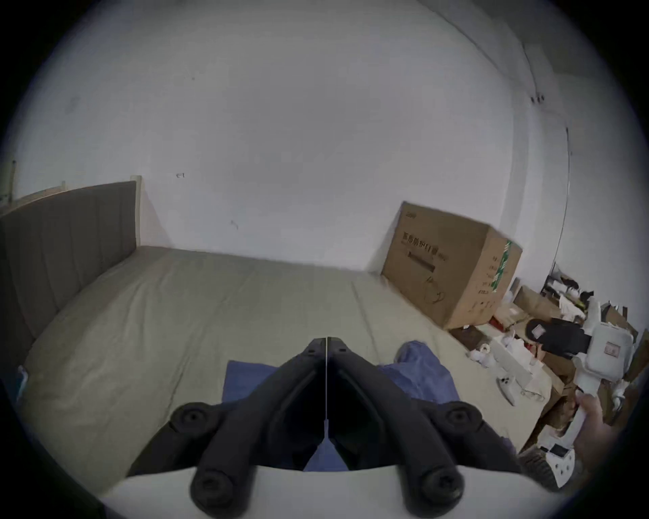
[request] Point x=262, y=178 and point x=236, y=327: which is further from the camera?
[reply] The farther one is point x=262, y=178.
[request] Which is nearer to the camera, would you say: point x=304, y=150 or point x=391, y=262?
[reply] I'd say point x=304, y=150.
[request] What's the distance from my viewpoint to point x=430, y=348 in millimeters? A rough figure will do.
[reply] 575 mm.
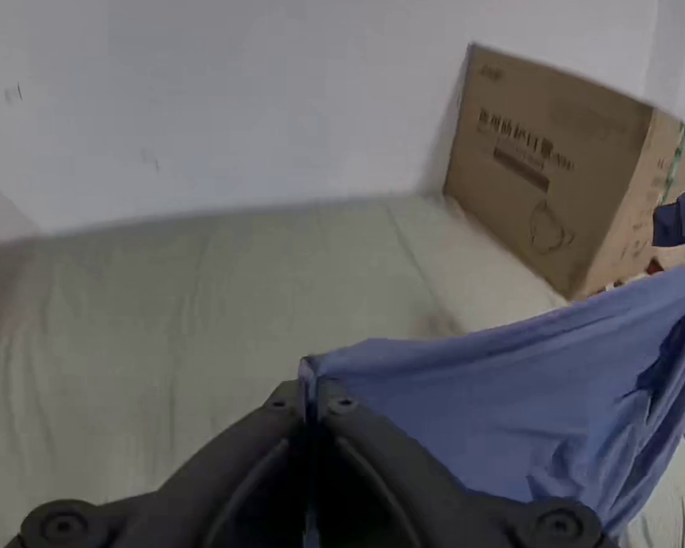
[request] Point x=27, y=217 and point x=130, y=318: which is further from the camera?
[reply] The farther one is point x=27, y=217.
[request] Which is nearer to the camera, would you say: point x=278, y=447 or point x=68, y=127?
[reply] I'd say point x=278, y=447.
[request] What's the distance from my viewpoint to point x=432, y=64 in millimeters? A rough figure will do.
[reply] 890 mm.
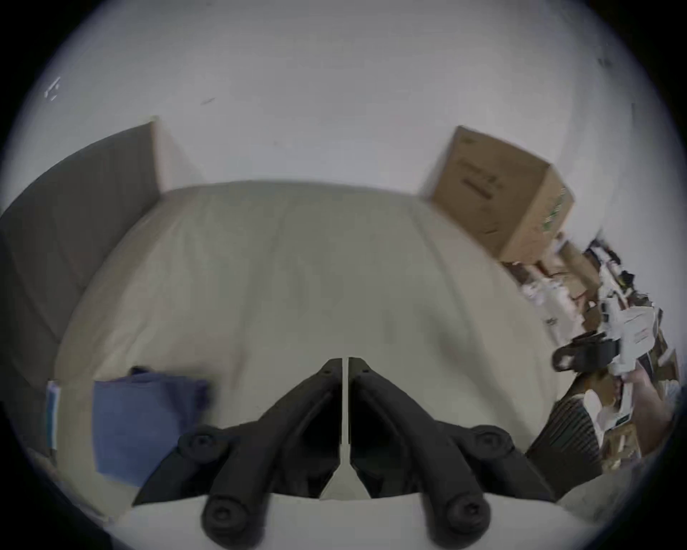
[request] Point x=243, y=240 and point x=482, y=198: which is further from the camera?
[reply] The farther one is point x=482, y=198.
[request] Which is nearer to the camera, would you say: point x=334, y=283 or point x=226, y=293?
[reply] I'd say point x=226, y=293.
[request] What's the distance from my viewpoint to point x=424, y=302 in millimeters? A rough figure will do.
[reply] 445 mm.
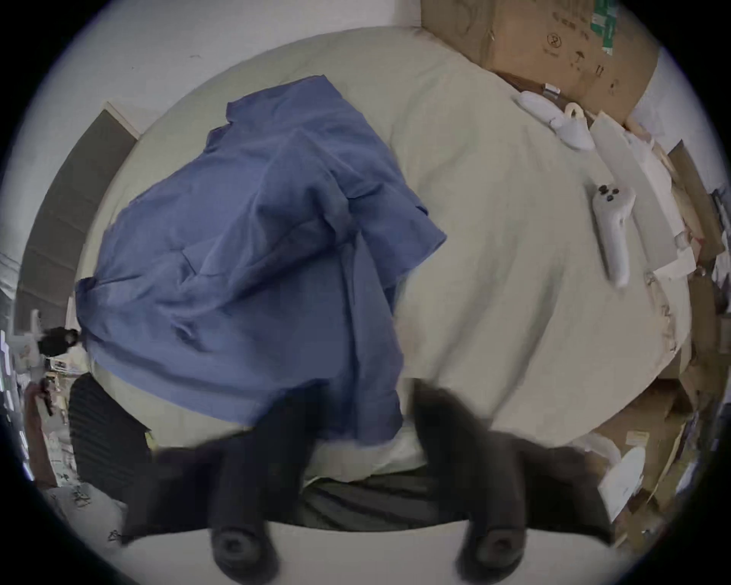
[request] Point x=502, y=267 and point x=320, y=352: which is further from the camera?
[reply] The farther one is point x=320, y=352.
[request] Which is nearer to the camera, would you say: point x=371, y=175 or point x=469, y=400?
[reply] I'd say point x=469, y=400.
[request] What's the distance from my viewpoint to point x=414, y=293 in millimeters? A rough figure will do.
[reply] 143 mm.
